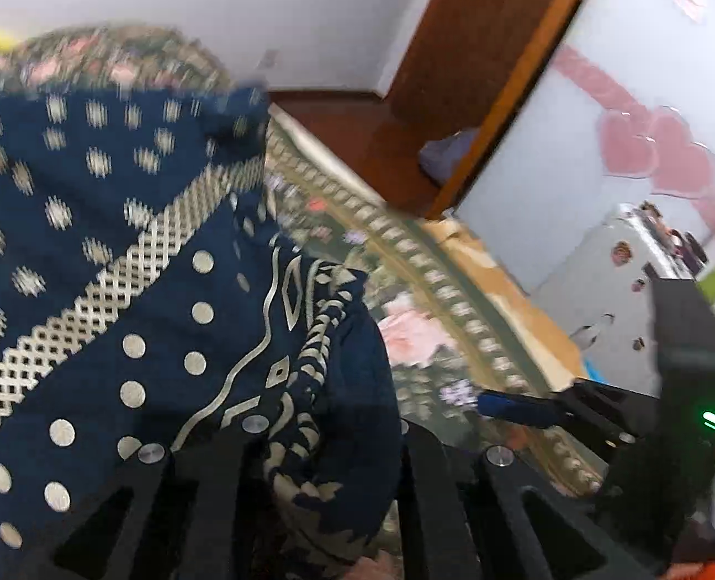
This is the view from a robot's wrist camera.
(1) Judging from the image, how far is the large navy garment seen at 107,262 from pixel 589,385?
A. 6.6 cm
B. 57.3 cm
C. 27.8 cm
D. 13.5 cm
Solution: C
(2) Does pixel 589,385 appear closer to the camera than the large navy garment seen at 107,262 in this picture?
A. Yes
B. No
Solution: B
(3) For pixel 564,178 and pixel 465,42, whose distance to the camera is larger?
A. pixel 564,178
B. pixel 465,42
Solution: B
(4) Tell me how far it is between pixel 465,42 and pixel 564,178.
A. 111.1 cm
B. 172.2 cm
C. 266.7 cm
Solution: A
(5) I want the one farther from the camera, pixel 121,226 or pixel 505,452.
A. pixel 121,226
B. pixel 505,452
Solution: A
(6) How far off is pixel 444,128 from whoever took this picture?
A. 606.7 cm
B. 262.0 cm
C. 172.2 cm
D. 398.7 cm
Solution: C
